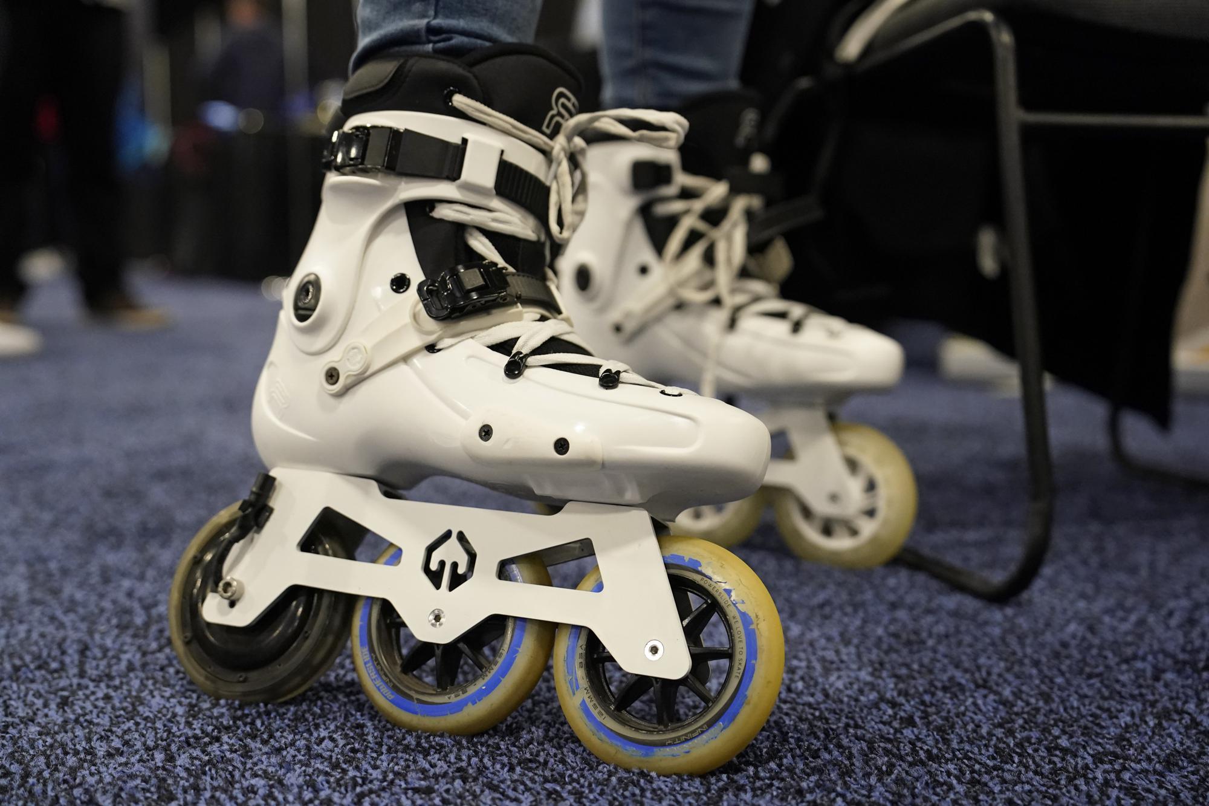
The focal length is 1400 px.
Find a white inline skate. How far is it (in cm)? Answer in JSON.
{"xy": [495, 415], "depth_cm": 72.6}
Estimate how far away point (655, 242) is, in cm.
107.4
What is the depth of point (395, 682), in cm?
73.5
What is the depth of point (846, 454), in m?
1.05
